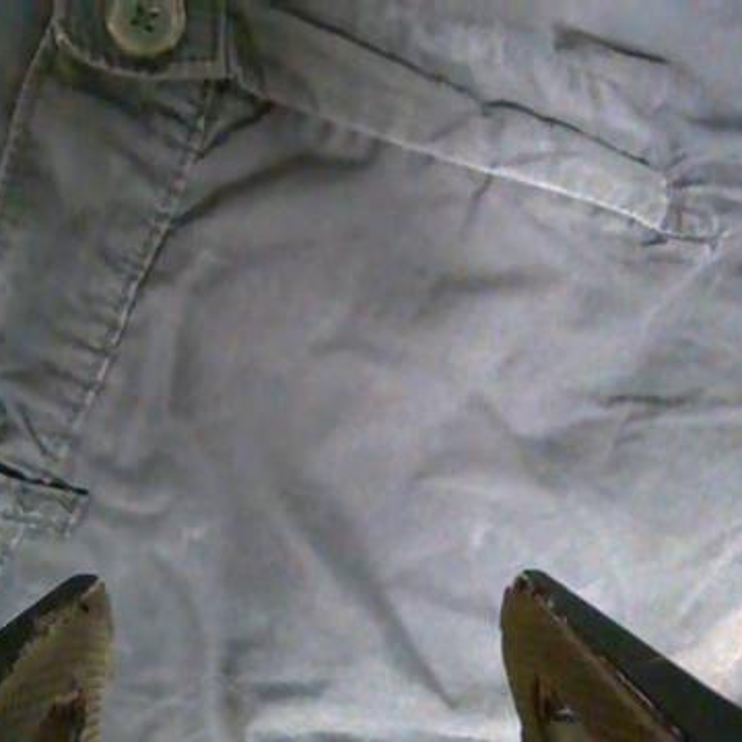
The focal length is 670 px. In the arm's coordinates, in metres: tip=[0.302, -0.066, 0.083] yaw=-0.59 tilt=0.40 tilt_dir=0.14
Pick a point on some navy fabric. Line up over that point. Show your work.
Navy fabric: at (382, 301)
Going straight down, the gripper lands at: (201, 429)
Offset right in the image ≈ 0.052 m
Offset up in the image ≈ 0.035 m
Image right, in the arm's axes = (cos(yaw), sin(yaw)) = (cos(-0.59), sin(-0.59)) = (0.831, -0.556)
Image up, in the arm's axes = (-sin(yaw), cos(yaw)) = (0.556, 0.831)
Move = offset right × image right + offset up × image up = 0.052 × (0.831, -0.556) + 0.035 × (0.556, 0.831) = (0.063, 0.000) m
Goal = tip + move = (0.302, -0.066) + (0.063, 0.000) = (0.365, -0.066) m
Distance to move = √(0.063² + 0.000²) = 0.063 m
Lined up to begin with (within 0.02 m)? 0.063 ≥ 0.02, so no
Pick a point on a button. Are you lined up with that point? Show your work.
Button: at (145, 40)
Going straight down, the gripper lands at: (201, 429)
Offset right in the image ≈ -0.012 m
Offset up in the image ≈ 0.099 m
Image right, in the arm's axes = (cos(yaw), sin(yaw)) = (cos(-0.59), sin(-0.59)) = (0.831, -0.556)
Image up, in the arm's axes = (-sin(yaw), cos(yaw)) = (0.556, 0.831)
Move = offset right × image right + offset up × image up = -0.012 × (0.831, -0.556) + 0.099 × (0.556, 0.831) = (0.045, 0.089) m
Goal = tip + move = (0.302, -0.066) + (0.045, 0.089) = (0.347, 0.023) m
Distance to move = √(0.045² + 0.089²) = 0.100 m
Lined up (within 0.02 m)? 0.100 ≥ 0.02, so no
